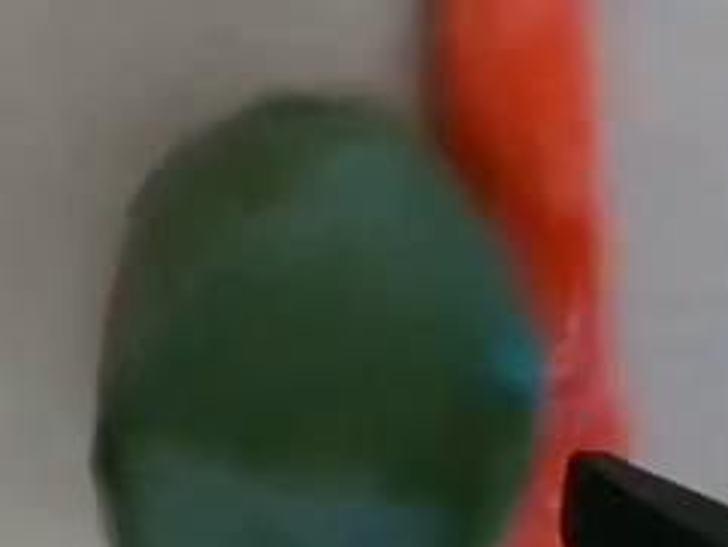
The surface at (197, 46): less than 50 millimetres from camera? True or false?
false
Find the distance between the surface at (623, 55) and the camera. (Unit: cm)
About 12.7 centimetres.
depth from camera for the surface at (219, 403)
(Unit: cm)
Somewhere near 9.0 centimetres.
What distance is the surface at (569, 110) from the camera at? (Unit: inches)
Maybe 4.8 inches.
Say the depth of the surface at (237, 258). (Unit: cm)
I'd say 9.2 centimetres.
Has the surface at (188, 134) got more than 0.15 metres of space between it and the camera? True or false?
false
